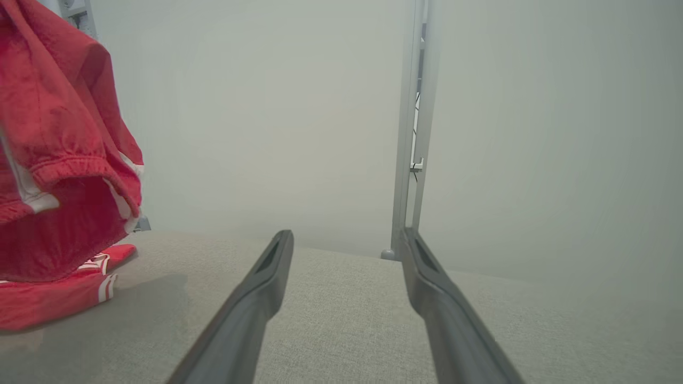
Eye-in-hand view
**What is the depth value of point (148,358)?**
245 millimetres.

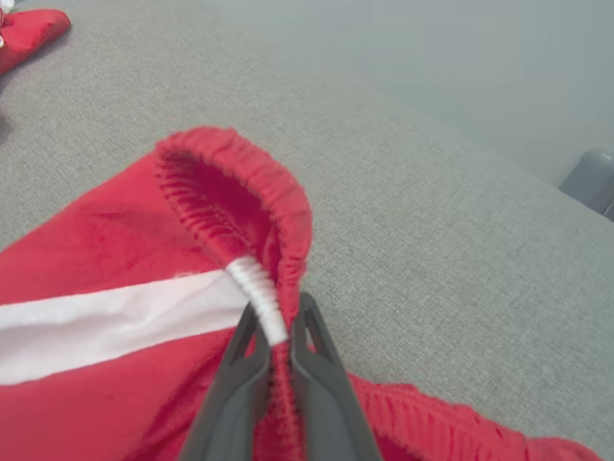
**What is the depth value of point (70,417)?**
135 millimetres.

